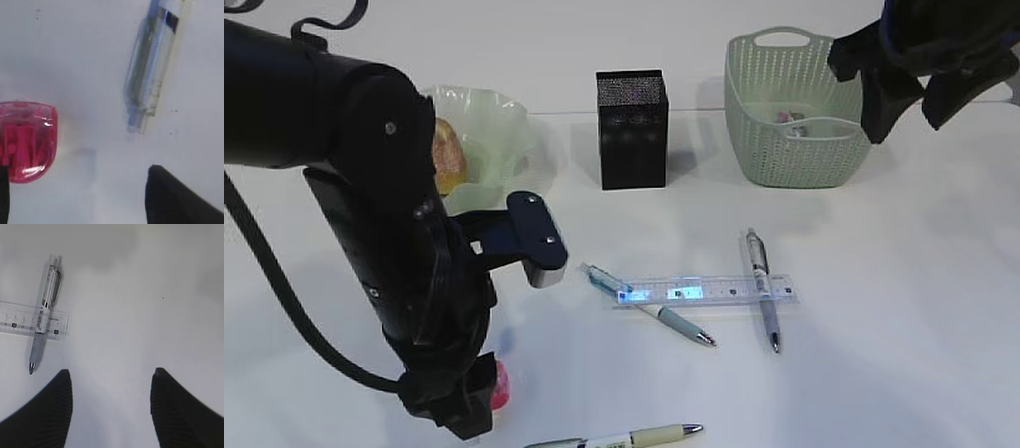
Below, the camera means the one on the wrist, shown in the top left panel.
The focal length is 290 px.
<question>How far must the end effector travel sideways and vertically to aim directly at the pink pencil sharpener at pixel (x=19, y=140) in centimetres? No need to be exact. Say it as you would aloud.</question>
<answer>three centimetres left, then one centimetre up</answer>
